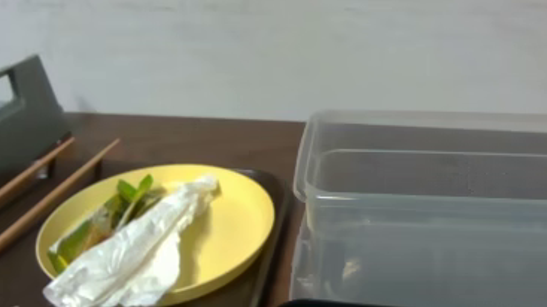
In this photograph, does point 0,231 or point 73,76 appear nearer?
point 0,231

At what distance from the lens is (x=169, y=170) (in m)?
0.475

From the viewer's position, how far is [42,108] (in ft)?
1.891

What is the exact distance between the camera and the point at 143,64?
63.7 cm

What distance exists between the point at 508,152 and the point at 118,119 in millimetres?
483

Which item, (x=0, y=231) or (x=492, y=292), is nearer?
(x=492, y=292)

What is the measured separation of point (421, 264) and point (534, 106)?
1.196ft

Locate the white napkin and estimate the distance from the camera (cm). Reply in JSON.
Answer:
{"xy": [127, 260], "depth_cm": 33.7}

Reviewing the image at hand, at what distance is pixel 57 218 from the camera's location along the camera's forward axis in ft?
1.360

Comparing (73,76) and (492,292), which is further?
(73,76)

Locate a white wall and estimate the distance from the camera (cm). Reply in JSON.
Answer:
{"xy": [321, 6], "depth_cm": 56.4}

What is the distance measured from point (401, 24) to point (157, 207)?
34.6 centimetres

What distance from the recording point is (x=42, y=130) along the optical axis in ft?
1.883

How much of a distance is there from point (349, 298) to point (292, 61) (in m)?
0.352

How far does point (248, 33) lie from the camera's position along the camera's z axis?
0.593 m

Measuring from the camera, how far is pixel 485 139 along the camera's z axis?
370 mm

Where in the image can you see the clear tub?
(529, 215)

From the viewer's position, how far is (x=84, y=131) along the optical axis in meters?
0.624

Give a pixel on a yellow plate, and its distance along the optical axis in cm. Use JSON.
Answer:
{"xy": [222, 239], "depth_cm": 39.5}

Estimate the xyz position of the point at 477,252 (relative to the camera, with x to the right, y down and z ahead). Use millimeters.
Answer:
(127, 61, 287)

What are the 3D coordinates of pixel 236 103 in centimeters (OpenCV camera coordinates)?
(-4.6, -6.4, 63.6)
